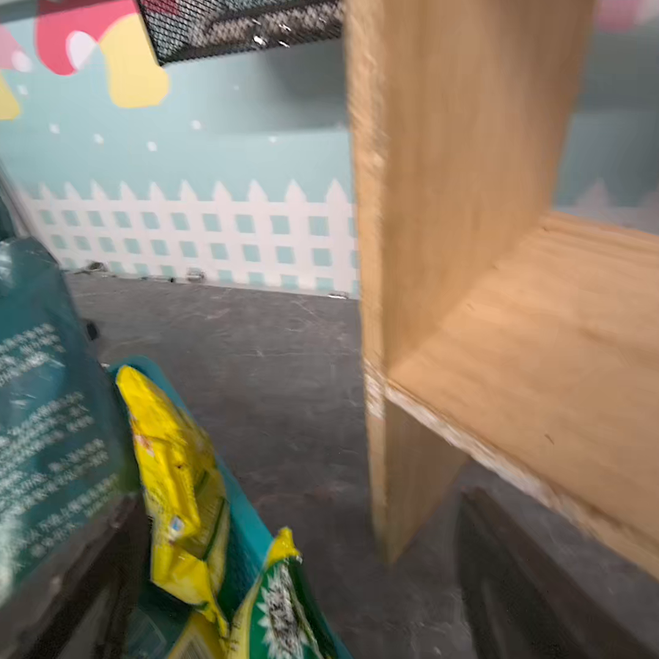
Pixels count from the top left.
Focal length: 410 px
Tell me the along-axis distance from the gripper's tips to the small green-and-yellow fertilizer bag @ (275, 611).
Estimated 4.9 centimetres.

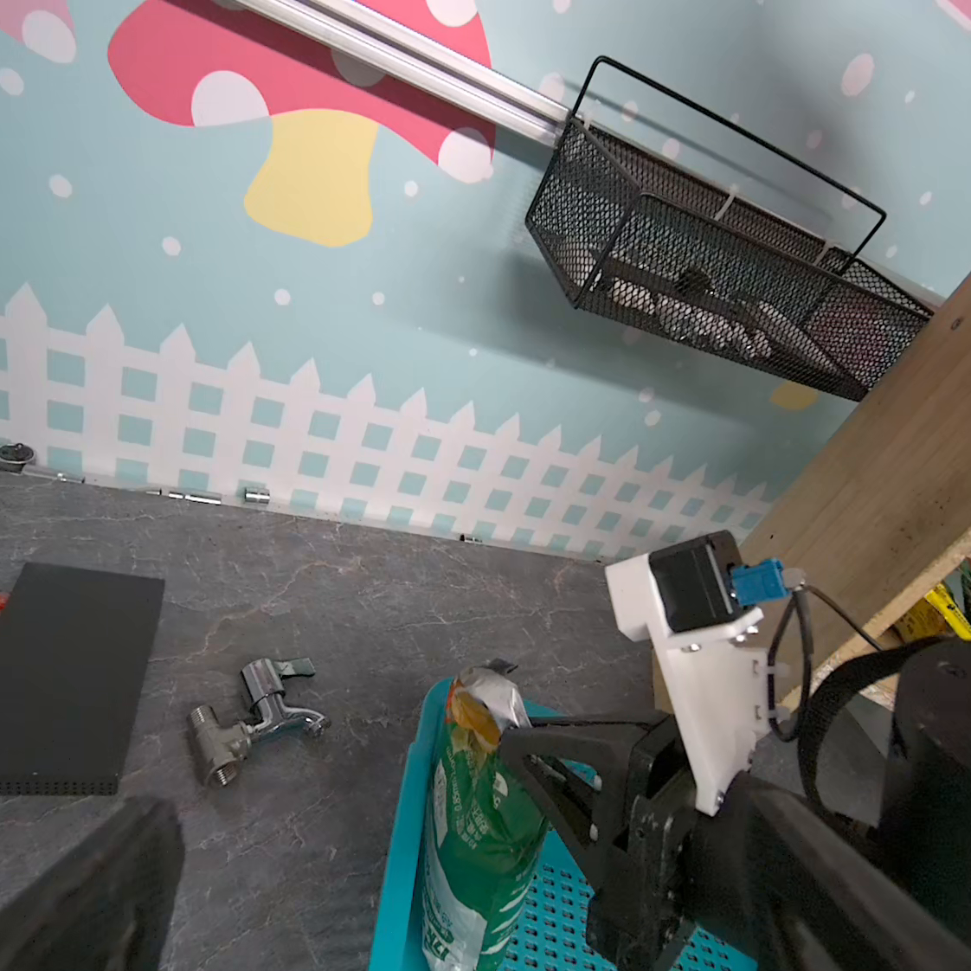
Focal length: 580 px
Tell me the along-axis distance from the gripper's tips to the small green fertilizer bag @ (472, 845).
Estimated 12.4 centimetres.

